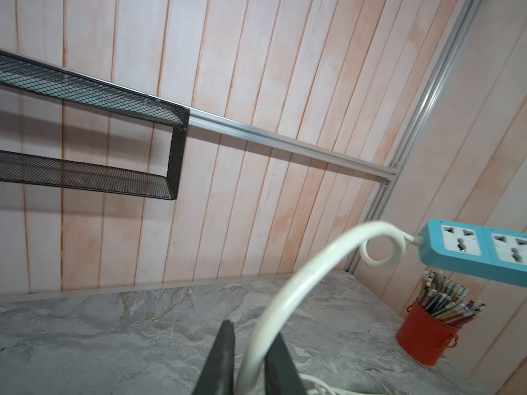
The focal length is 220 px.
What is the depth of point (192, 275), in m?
0.580
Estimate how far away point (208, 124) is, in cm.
42.5
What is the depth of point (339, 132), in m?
0.635
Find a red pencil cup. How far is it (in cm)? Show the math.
Pixel: (424, 336)
Edge pixels: (412, 356), (436, 319)
Apparent size = sqrt((436 - 412)^2 + (356 - 319)^2) = 44 px
Real size ≈ 10.9 cm
Depth = focal length * real size / apparent size = 220 * 10.9 / 44 = 54.5 cm
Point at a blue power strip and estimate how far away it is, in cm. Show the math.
Pixel: (488, 246)
Edge pixels: (493, 279), (501, 229)
Apparent size = sqrt((501 - 493)^2 + (279 - 229)^2) = 51 px
Real size ≈ 5.9 cm
Depth = focal length * real size / apparent size = 220 * 5.9 / 51 = 25.5 cm
